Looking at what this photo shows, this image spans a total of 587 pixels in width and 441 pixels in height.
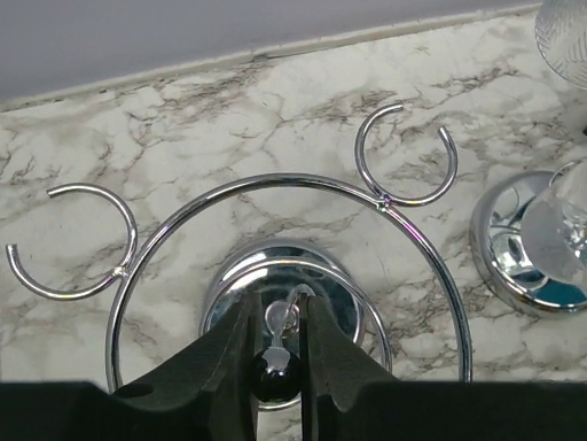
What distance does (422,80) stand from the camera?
50.4 cm

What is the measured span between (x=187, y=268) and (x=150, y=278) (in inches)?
1.42

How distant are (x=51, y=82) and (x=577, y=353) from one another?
23.74 inches

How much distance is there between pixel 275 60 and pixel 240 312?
441 mm

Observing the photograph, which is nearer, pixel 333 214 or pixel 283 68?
pixel 333 214

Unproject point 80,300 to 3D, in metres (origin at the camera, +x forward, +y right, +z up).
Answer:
(0.424, -0.202, -0.076)

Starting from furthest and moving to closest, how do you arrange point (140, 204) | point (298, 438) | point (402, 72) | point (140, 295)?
1. point (402, 72)
2. point (140, 204)
3. point (140, 295)
4. point (298, 438)

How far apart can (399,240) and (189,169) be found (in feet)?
0.74

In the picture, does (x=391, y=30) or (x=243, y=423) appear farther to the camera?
(x=391, y=30)

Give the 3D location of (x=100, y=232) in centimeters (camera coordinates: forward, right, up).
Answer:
(44.7, -19.1, -1.2)

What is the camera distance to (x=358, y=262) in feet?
1.43

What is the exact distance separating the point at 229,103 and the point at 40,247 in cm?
24.1

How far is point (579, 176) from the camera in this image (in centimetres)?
20.9

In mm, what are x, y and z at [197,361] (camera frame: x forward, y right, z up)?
(88, -19, -28)

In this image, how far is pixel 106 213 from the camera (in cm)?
45.4

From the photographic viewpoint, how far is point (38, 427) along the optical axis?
0.103 feet

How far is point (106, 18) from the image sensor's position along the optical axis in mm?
443

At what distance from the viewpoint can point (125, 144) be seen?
1.571 ft

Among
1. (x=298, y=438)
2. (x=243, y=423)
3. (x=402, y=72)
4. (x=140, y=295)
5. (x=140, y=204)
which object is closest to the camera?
(x=243, y=423)

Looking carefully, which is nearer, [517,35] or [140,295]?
[140,295]

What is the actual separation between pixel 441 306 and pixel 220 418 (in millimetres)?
387

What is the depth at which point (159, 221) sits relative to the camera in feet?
1.48

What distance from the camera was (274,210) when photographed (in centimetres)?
45.4
